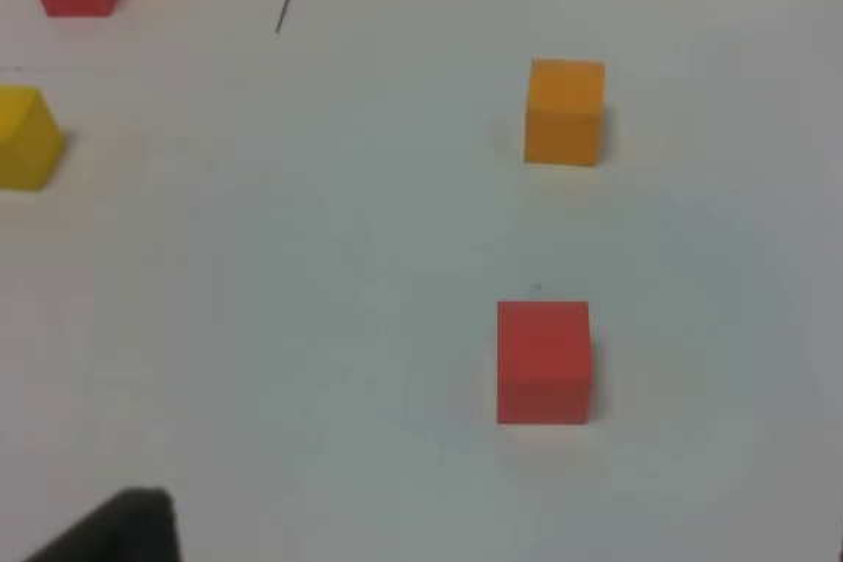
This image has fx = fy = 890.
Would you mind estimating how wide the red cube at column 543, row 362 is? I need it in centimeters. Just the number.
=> 4.0
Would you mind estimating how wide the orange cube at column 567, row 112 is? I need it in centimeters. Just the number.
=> 4.0
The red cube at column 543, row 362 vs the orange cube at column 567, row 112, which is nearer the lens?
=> red cube
